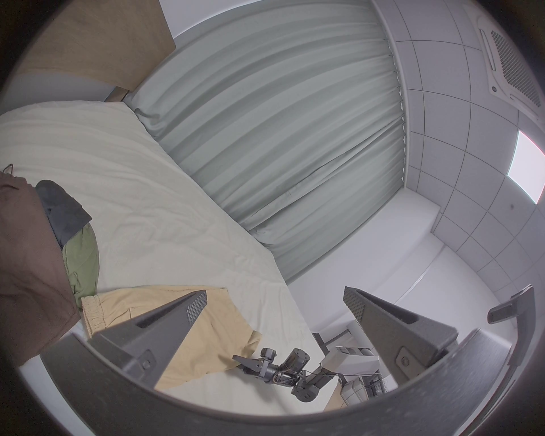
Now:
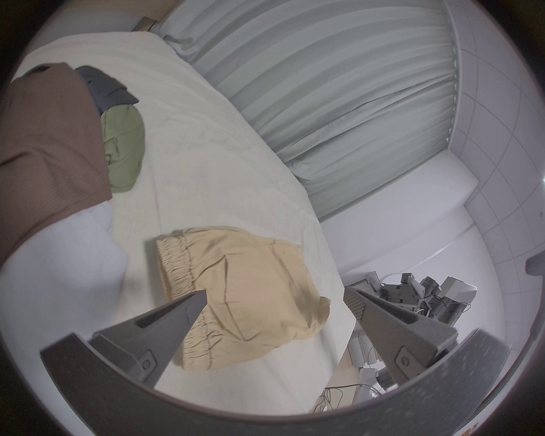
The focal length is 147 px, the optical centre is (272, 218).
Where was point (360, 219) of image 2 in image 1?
[331, 273]
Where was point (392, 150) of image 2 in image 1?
[350, 204]
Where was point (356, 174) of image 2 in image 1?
[319, 231]
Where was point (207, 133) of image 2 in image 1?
[158, 231]
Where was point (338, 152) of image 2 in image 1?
[299, 216]
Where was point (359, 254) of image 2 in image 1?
[335, 307]
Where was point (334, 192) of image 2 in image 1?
[301, 252]
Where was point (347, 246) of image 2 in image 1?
[322, 301]
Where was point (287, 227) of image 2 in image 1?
[241, 310]
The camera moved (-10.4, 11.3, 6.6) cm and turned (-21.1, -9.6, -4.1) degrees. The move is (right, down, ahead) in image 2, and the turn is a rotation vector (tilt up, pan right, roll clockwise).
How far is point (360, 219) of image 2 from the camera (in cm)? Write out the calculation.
In image 1: (331, 273)
Lens distortion: too large to triangulate
Depth by eye ≈ 198.7 cm
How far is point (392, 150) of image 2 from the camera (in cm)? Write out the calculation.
In image 1: (350, 204)
Lens distortion: too large to triangulate
Depth by eye ≈ 134.8 cm
